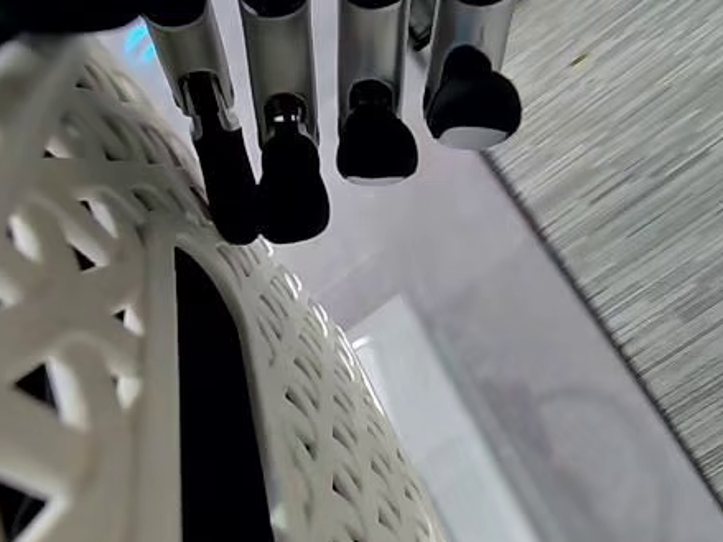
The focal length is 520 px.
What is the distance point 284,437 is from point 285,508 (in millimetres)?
11

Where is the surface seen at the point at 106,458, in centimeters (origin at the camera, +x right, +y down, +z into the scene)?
(-3.1, 2.3, 6.2)

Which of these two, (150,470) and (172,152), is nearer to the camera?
(150,470)

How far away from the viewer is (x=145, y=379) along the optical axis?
7.0 cm

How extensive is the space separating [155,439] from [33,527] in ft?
0.054

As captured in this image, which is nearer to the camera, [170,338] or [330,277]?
[170,338]

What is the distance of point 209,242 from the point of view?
0.323 ft

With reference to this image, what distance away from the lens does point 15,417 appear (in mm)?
58

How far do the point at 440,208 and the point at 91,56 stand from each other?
0.363 metres

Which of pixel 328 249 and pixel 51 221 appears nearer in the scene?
pixel 51 221

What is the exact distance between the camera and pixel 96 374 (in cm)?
6.6

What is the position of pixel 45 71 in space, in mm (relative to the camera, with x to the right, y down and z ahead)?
(-41, -26, 64)

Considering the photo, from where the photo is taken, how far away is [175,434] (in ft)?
0.230

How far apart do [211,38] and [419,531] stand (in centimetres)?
11.7

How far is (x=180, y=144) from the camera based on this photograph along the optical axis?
0.103 metres

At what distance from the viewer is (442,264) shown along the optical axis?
0.439m

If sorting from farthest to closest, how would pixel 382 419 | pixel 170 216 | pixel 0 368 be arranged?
pixel 382 419 > pixel 170 216 > pixel 0 368

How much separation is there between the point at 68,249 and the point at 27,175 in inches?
0.47

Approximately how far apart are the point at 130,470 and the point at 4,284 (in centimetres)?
2.7

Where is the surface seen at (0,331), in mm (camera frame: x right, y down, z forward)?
(-44, 7, 61)

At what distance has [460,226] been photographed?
1.423 ft

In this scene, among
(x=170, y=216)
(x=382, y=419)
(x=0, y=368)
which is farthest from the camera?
(x=382, y=419)

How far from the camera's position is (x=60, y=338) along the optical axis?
6.2 cm
